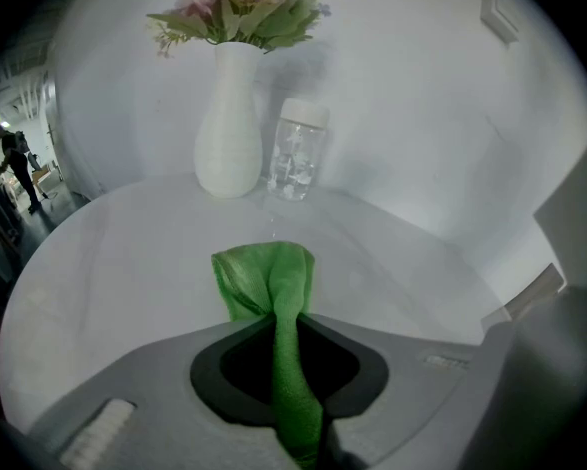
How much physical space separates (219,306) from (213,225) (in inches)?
3.91

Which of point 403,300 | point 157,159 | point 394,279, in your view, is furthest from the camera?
point 157,159

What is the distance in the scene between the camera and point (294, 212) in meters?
0.23

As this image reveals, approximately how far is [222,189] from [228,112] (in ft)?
0.33

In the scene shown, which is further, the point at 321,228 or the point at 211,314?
the point at 321,228

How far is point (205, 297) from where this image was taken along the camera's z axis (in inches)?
4.29

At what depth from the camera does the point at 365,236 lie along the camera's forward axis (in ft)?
0.75

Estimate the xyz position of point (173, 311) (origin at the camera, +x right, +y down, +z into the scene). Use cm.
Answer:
(-9.5, 6.1, 9.2)

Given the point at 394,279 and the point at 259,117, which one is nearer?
the point at 394,279

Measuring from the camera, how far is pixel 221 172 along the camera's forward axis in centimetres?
18.1

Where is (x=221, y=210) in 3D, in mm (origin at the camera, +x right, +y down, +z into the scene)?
(-97, -34, 191)

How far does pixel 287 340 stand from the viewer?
0.09 m

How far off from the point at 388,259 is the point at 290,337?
0.18m

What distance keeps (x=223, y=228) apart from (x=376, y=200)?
323 millimetres

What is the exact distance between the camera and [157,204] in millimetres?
169

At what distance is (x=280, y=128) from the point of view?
0.590 feet

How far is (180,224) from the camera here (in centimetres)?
15.6

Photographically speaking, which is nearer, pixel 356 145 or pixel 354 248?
pixel 354 248

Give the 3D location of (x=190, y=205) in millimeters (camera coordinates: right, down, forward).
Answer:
(-143, -42, 184)

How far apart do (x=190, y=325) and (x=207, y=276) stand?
4.5 cm

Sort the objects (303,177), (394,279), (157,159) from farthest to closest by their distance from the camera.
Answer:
1. (157,159)
2. (303,177)
3. (394,279)

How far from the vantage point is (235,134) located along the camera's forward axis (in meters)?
0.16

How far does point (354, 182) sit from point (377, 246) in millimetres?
164
